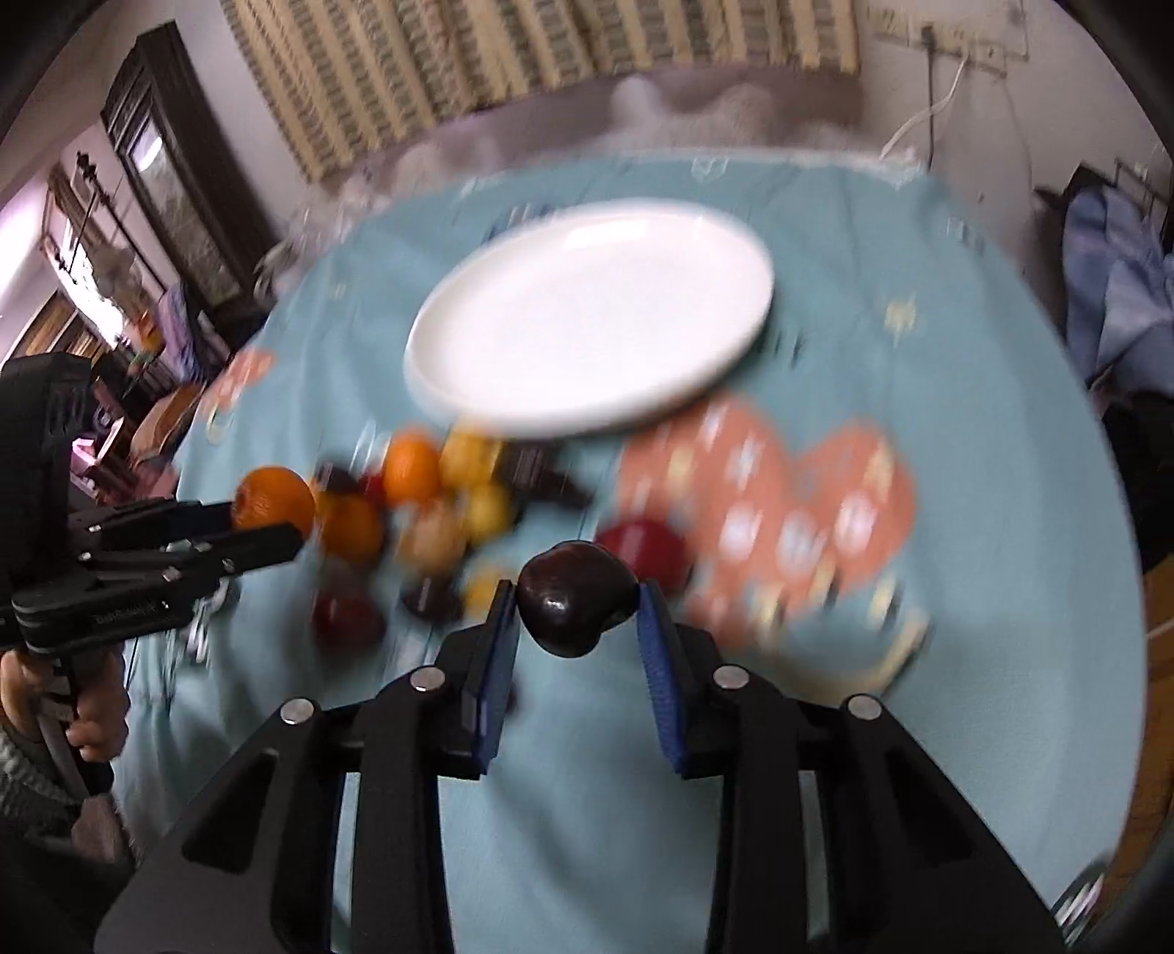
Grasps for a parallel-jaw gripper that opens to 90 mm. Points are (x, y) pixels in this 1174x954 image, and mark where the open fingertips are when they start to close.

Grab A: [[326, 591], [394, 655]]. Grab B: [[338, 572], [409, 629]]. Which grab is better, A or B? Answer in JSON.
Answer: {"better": "A", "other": "slips"}

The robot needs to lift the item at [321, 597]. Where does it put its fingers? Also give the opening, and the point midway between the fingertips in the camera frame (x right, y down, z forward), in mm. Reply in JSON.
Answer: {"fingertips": [[350, 670], [356, 583]], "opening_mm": 51, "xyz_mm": [-126, 80, 216]}

